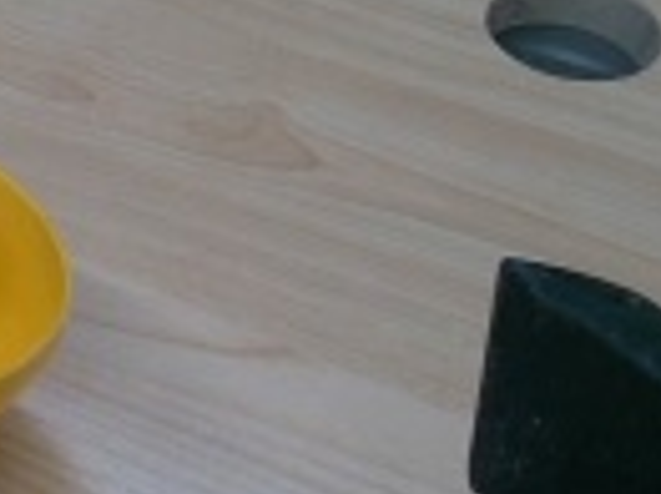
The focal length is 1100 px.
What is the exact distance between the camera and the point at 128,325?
0.854 ft

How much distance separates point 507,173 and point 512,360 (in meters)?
0.21

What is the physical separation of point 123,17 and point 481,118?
111 millimetres

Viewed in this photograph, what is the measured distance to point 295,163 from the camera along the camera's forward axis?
0.30 m

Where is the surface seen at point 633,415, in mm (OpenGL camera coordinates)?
(21, -13, -88)

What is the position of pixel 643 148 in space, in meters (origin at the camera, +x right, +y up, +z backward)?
(0.080, 0.026, -0.322)

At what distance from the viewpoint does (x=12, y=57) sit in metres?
0.32

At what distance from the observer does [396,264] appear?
0.28 meters

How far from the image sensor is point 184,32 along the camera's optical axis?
1.108 feet

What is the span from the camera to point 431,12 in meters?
0.36

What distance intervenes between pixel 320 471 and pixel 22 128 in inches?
5.23

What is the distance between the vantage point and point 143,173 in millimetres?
295

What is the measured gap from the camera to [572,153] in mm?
319

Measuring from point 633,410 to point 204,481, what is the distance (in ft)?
0.52

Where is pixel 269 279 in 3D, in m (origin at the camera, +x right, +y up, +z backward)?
(-0.016, -0.008, -0.276)

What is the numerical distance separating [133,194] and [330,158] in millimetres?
54

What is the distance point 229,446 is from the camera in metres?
0.24
